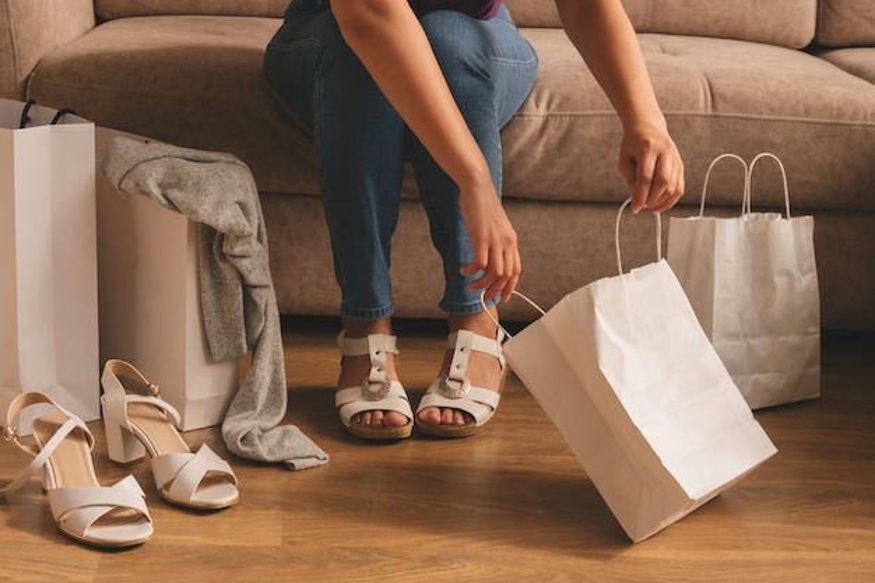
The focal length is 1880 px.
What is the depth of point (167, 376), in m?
2.37
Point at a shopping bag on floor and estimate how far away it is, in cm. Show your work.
Pixel: (639, 397)
Edges: (572, 294), (706, 501)
Size in the image = sqrt((706 - 572)^2 + (501 - 294)^2) = 247 px
True size ≈ 28.0 cm
Depth = focal length * true size / size in the image = 1880 * 28.0 / 247 = 213.1 cm
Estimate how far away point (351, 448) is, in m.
2.35
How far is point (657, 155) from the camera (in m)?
2.14
